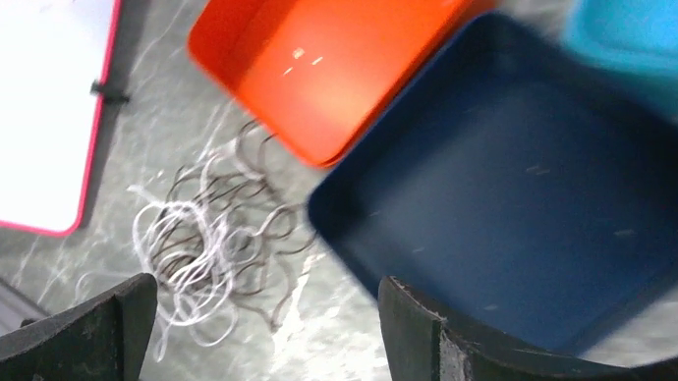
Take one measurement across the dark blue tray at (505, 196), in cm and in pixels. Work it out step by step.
True span ≈ 18.8 cm
Edges: (397, 97), (639, 311)
Apparent span = √((639 − 397)² + (311 − 97)²) = 323 px
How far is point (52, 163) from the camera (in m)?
0.469
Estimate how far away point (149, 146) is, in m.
0.459
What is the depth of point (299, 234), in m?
0.371
